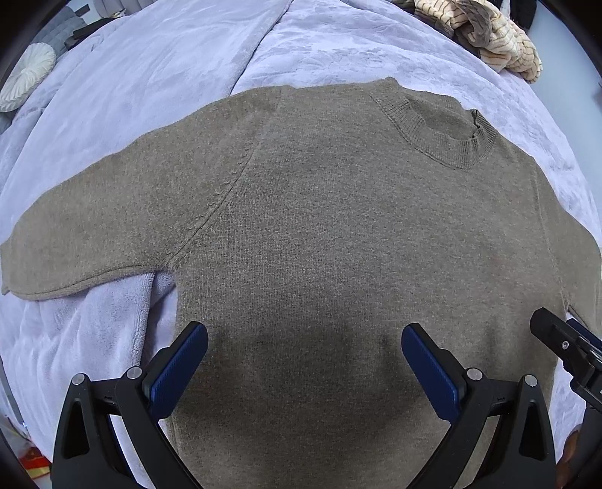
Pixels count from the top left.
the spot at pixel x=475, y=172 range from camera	16.4 centimeters
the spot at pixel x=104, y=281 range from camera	12.5 centimeters
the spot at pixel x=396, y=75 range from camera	17.9 centimeters
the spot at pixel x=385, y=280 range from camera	13.9 centimeters
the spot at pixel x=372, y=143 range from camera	15.8 centimeters
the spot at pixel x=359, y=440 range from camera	11.8 centimeters
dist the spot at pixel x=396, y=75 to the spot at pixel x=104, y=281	32.8 centimeters
